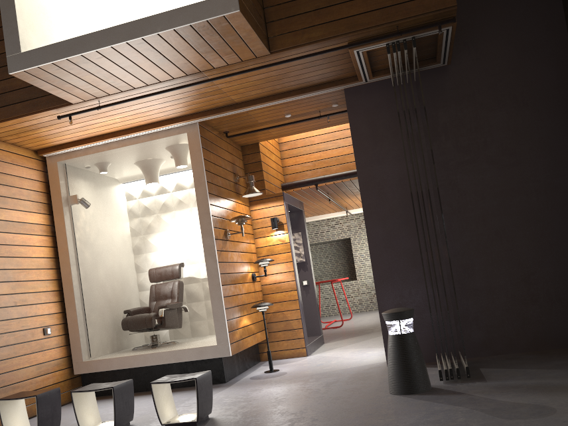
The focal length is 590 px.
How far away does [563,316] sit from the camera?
19.3ft

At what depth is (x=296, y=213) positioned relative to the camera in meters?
9.52

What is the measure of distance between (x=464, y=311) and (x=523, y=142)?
1818 mm

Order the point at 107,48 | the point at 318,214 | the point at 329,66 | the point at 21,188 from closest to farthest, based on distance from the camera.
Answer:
1. the point at 107,48
2. the point at 329,66
3. the point at 21,188
4. the point at 318,214

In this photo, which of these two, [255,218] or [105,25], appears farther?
[255,218]

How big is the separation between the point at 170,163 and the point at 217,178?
1311 millimetres

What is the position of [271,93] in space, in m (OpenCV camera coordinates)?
(-0.13, -1.27, 6.37)

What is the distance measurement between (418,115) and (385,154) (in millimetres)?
523

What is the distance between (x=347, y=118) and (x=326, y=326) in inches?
214

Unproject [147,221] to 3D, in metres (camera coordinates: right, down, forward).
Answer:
(-2.02, 0.13, 8.63)

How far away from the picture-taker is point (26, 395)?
5.09 metres

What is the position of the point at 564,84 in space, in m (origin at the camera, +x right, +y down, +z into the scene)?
(2.79, -1.27, 6.09)

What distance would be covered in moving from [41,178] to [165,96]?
7.30ft

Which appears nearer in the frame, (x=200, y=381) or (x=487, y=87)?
(x=200, y=381)

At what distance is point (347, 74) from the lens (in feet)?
20.3

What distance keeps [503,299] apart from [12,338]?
202 inches

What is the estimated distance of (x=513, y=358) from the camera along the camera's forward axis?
5678 millimetres

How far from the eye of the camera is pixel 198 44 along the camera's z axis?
4873 millimetres

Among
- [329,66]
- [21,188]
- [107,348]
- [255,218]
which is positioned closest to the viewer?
[329,66]

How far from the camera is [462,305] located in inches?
241

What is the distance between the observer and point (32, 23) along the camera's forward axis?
5.07 metres

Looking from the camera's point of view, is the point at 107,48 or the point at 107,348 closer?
the point at 107,48

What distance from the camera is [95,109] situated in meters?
5.77
